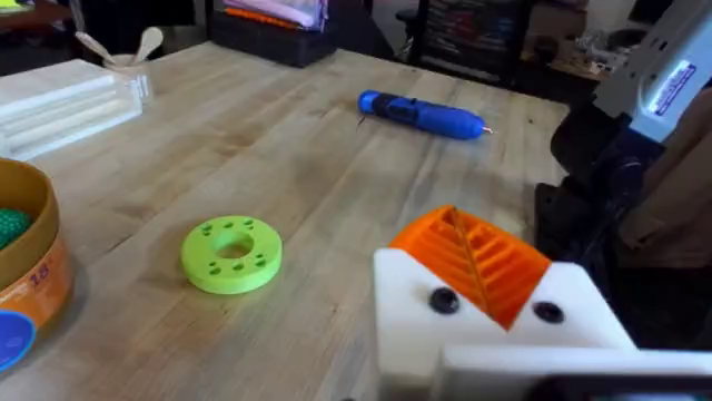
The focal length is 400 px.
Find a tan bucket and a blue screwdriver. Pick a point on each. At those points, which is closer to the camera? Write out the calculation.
Tan bucket: at (27, 277), depth ≈ 25.9 cm
Blue screwdriver: at (423, 114), depth ≈ 67.4 cm
Depths: 25.9 < 67.4
Answer: tan bucket
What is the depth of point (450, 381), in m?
0.088
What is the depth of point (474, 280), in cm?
12.5
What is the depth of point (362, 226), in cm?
46.7
